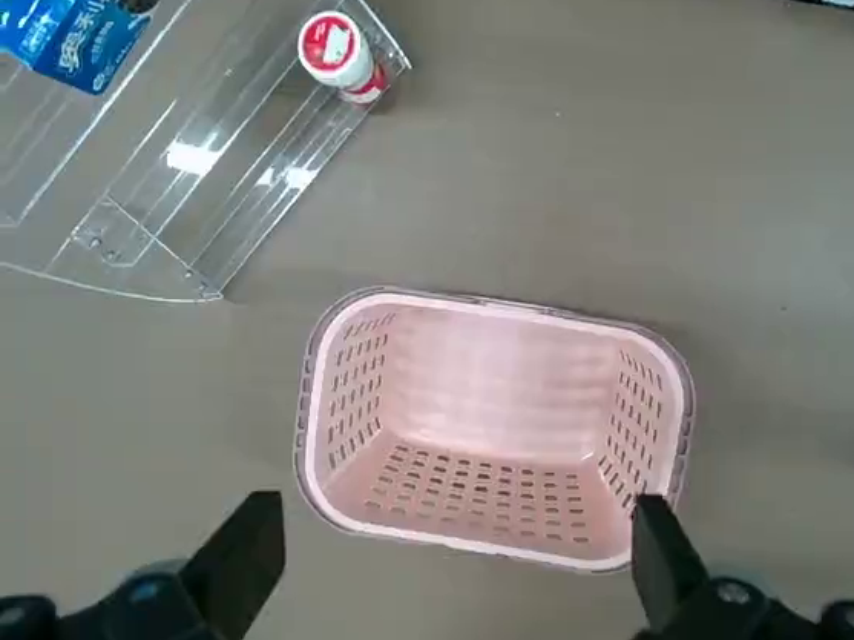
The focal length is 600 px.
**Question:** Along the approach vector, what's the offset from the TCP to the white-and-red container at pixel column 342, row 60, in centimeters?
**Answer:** 35.5 cm

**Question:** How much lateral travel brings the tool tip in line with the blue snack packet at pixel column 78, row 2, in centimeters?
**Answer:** 24.5 cm to the left

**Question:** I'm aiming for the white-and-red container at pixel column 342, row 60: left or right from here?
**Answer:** left

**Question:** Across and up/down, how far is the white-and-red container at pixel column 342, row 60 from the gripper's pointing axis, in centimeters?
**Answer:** 12.1 cm to the left / 21.0 cm up

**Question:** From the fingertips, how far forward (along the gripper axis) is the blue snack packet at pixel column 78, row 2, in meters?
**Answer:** 0.223 m

